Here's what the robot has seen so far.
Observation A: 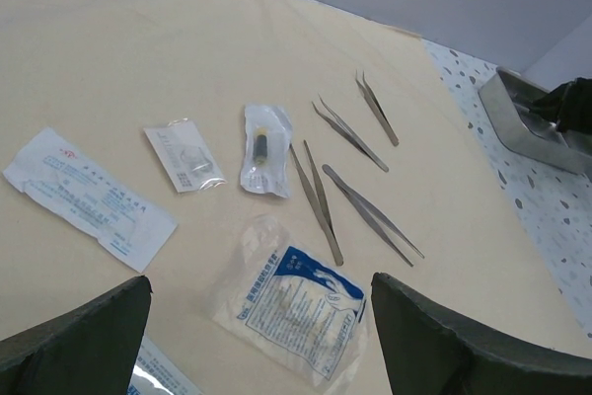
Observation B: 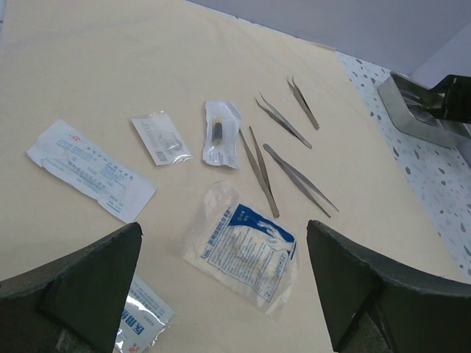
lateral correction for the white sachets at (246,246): right
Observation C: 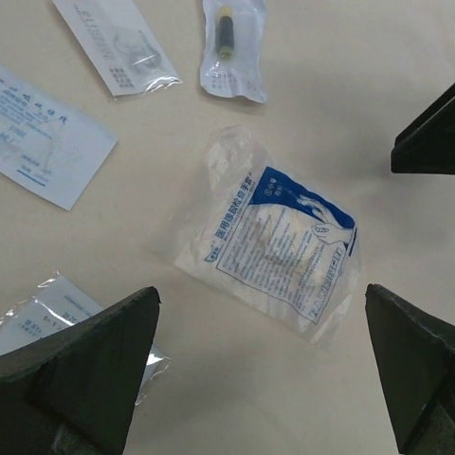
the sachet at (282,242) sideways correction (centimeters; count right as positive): 0.9
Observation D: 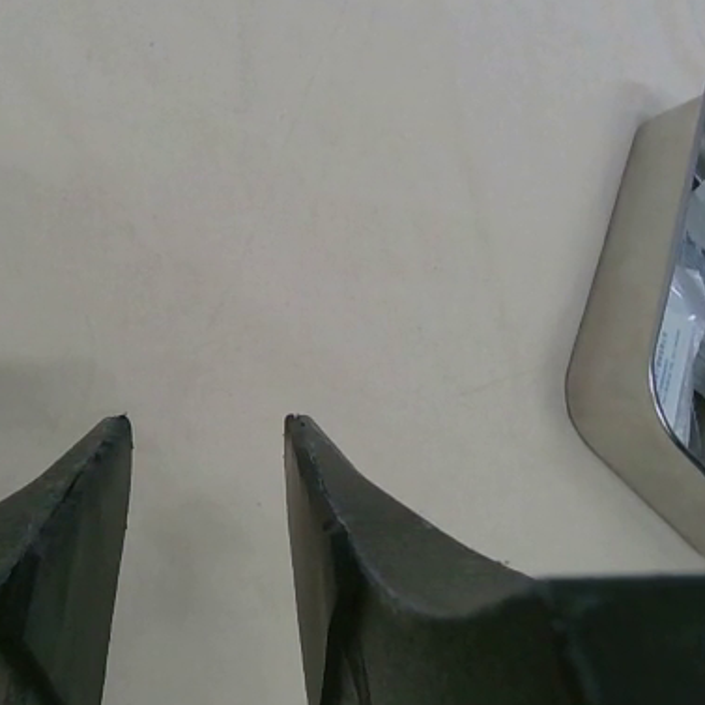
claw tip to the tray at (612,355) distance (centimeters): 23.9
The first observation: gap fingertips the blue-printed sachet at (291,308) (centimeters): 15.3
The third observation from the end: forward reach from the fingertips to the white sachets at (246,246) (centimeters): 6.7
